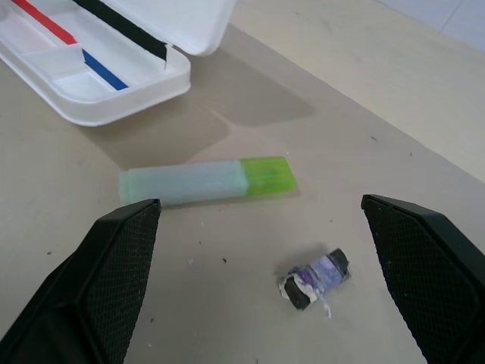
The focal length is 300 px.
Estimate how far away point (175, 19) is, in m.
0.202
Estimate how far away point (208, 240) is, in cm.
17.2
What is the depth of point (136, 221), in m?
0.081
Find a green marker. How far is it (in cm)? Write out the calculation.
Location: (205, 183)
Edge pixels: (119, 190), (292, 174)
Span in pixels = √((292 − 119)² + (190 − 174)²) = 174 px
Real span ≈ 10.8 cm
Distance from the camera = focal length × real span / span in pixels = 300 × 10.8 / 174 = 18.6 cm
